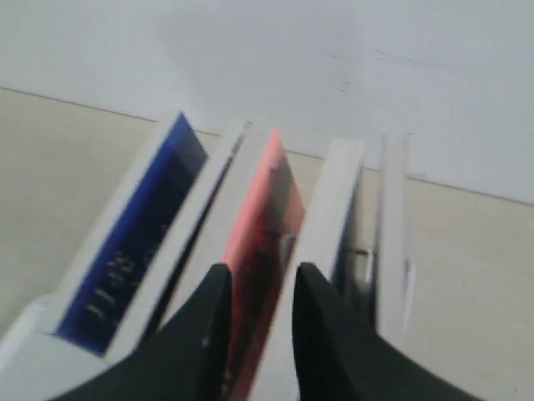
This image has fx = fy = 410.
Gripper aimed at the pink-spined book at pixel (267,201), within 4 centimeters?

yes

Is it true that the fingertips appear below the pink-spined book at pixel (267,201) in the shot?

yes

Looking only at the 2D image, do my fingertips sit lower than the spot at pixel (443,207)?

yes

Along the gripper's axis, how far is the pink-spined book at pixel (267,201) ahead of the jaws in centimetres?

12.7 centimeters

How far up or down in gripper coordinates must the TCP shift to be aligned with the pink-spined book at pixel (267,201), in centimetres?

2.5 centimeters down

